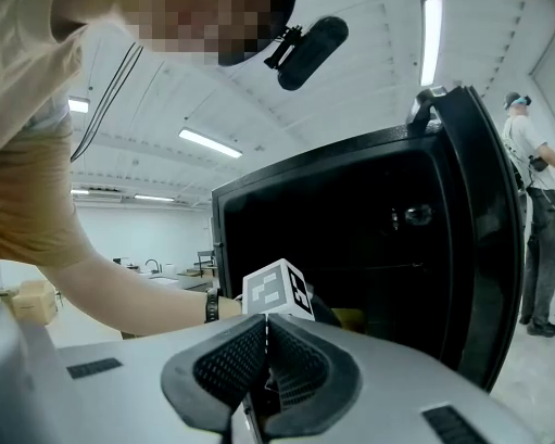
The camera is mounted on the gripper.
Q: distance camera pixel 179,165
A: About 3396 millimeters.
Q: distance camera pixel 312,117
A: About 2718 millimeters.
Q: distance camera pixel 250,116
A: About 2441 millimeters.
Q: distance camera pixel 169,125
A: About 2096 millimeters.
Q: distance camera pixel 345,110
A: About 2551 millimeters.
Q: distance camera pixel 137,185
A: About 3397 millimeters.
